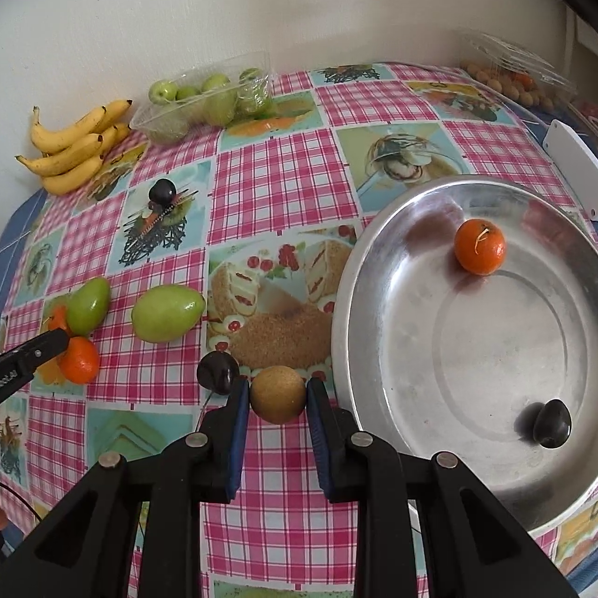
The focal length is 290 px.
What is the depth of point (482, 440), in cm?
12.5
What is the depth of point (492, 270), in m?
0.144
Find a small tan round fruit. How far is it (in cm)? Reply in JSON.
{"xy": [276, 388], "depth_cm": 11.5}
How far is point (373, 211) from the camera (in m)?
0.199
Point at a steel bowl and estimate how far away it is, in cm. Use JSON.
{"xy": [444, 357], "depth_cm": 15.1}
